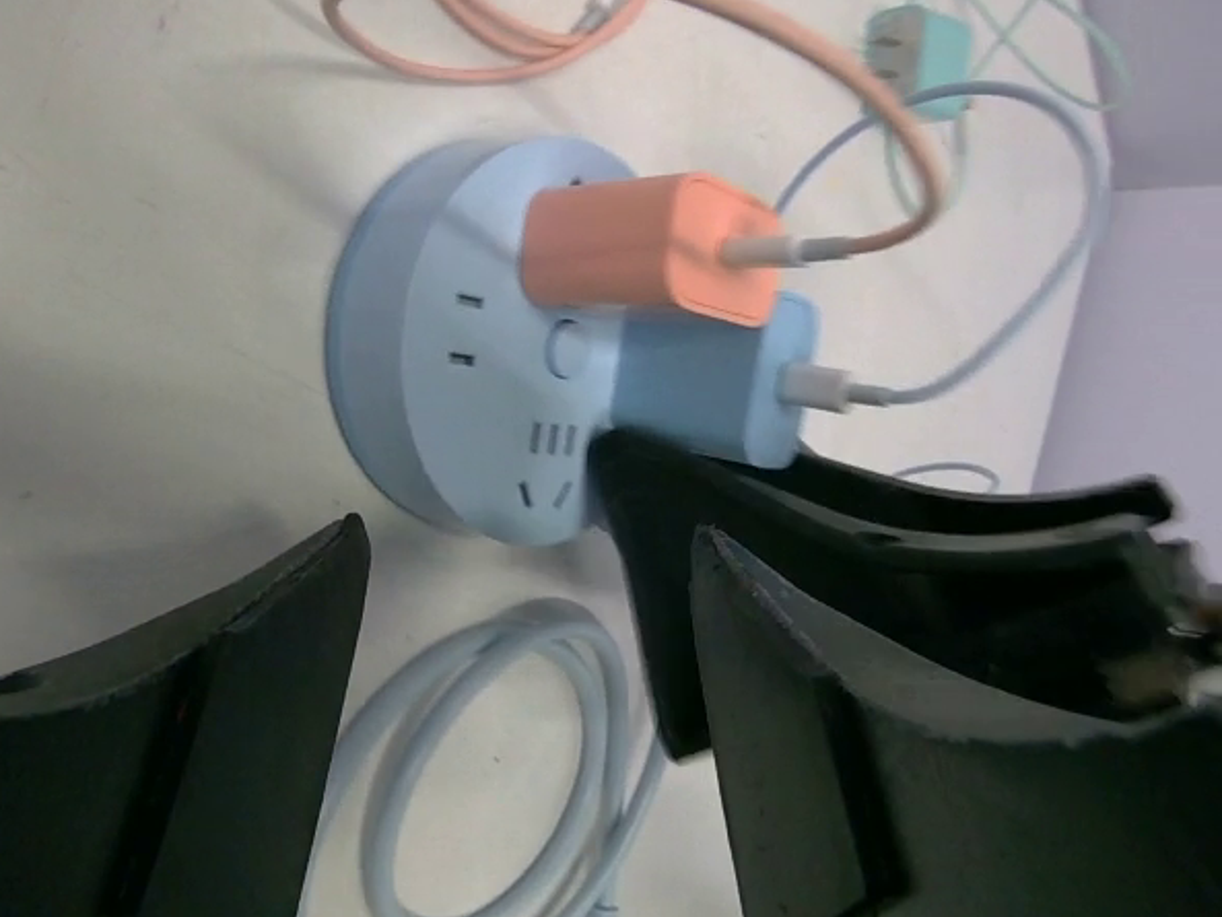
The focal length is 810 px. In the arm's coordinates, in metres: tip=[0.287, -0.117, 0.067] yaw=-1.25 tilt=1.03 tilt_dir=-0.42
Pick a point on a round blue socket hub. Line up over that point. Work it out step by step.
Round blue socket hub: pixel (472, 394)
Spot straight below the gripper: (335, 483)
Offset right in the image ≈ 0.017 m
Offset up in the image ≈ 0.023 m
Image right, in the arm's axes = (cos(yaw), sin(yaw)) = (cos(-1.25), sin(-1.25)) = (0.315, -0.949)
Image up, in the arm's axes = (-sin(yaw), cos(yaw)) = (0.949, 0.315)
Move = offset right * image right + offset up * image up = 0.017 * (0.315, -0.949) + 0.023 * (0.949, 0.315) = (0.027, -0.009) m
Goal = tip + move = (0.287, -0.117) + (0.027, -0.009) = (0.314, -0.126) m
Length of the move = sqrt(0.027^2 + (-0.009)^2) = 0.028 m
Lined up to begin with (within 0.02 m)? 0.028 >= 0.02, so no
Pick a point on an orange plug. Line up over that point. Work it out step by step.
Orange plug: pixel (633, 244)
Spot straight below the gripper: (335, 483)
Offset right in the image ≈ 0.029 m
Offset up in the image ≈ 0.055 m
Image right, in the arm's axes = (cos(yaw), sin(yaw)) = (cos(-1.25), sin(-1.25)) = (0.315, -0.949)
Image up, in the arm's axes = (-sin(yaw), cos(yaw)) = (0.949, 0.315)
Move = offset right * image right + offset up * image up = 0.029 * (0.315, -0.949) + 0.055 * (0.949, 0.315) = (0.061, -0.010) m
Goal = tip + move = (0.287, -0.117) + (0.061, -0.010) = (0.348, -0.127) m
Length of the move = sqrt(0.061^2 + (-0.010)^2) = 0.062 m
Lined up to begin with (within 0.02 m)? 0.062 >= 0.02, so no
